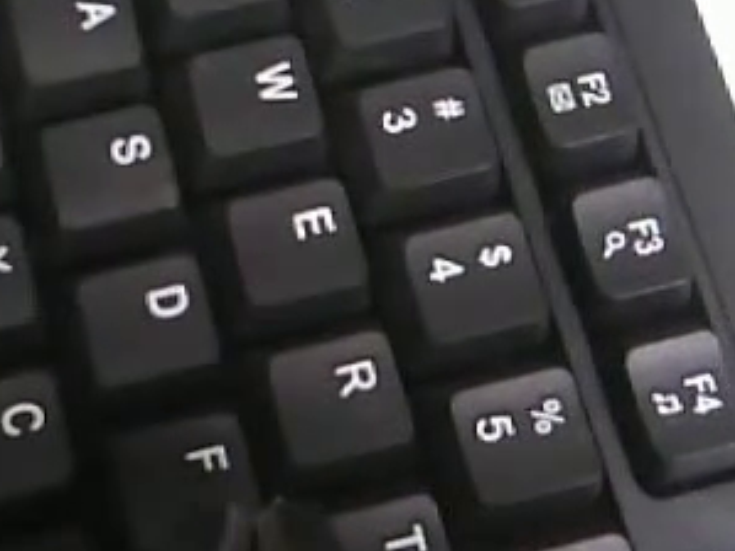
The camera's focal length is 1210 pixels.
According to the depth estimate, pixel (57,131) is 141 mm from the camera.
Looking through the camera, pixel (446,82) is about 148 mm away.
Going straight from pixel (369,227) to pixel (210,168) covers 20 mm.
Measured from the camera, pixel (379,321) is 142 mm away.
